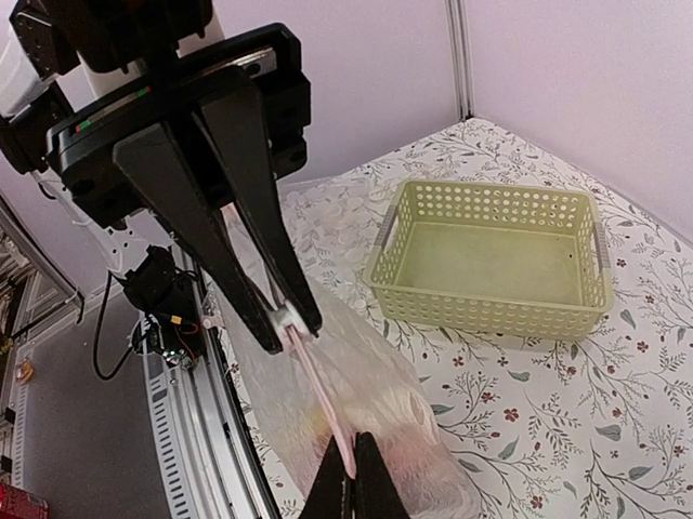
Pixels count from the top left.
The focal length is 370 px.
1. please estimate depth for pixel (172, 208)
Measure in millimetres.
Roughly 97 mm.
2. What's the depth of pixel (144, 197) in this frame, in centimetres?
Looks like 9.5 cm.
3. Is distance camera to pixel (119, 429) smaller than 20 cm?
Nope.
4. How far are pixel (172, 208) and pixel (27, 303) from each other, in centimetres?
Estimated: 106.4 cm.
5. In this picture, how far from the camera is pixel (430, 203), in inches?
Somewhere near 22.1 in.
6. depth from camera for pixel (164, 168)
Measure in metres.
About 0.096 m.
